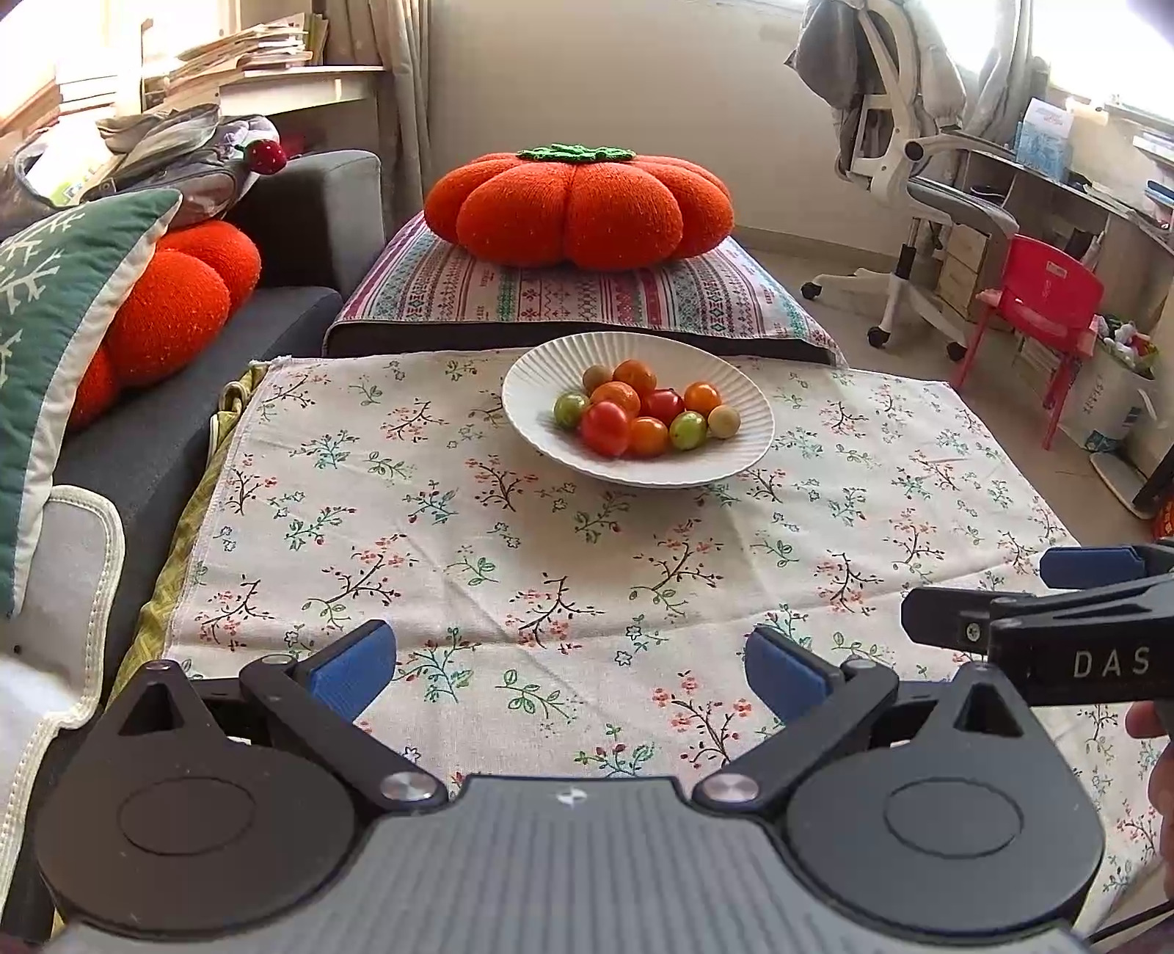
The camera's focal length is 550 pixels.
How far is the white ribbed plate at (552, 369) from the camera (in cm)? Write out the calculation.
Physical size ≈ 21.3 cm
Edges: (502, 398), (773, 421)
Apparent size = √((773 - 502)² + (421 - 398)²) = 272 px
Depth = focal length × physical size / apparent size = 550 × 21.3 / 272 = 43.1 cm
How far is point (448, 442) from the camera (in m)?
0.43
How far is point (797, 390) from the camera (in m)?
0.52
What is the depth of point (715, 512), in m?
0.38
